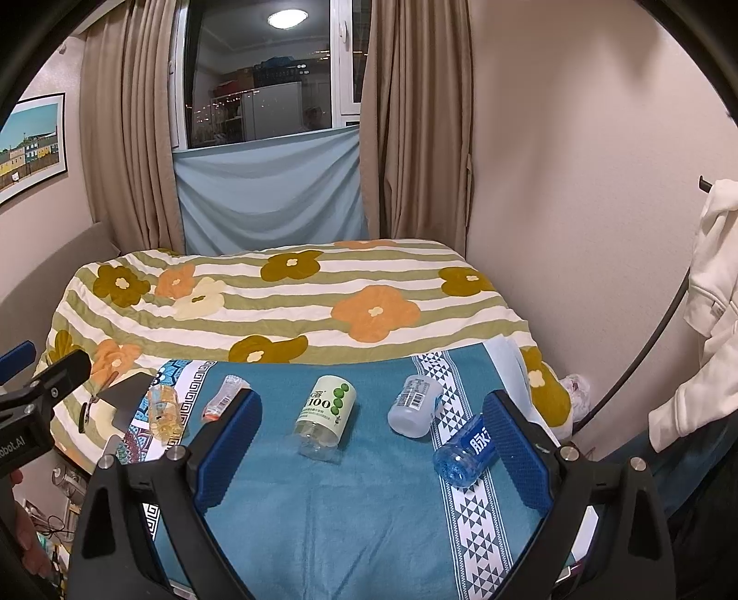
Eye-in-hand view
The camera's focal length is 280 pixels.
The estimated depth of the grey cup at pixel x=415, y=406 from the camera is 34.8cm.
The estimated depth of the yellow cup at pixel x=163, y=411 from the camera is 32.6cm.
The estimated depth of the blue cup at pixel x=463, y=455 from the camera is 28.4cm.
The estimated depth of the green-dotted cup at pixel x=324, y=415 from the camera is 34.0cm.
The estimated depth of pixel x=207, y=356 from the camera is 76.0cm.
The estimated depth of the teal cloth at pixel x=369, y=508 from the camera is 28.7cm.
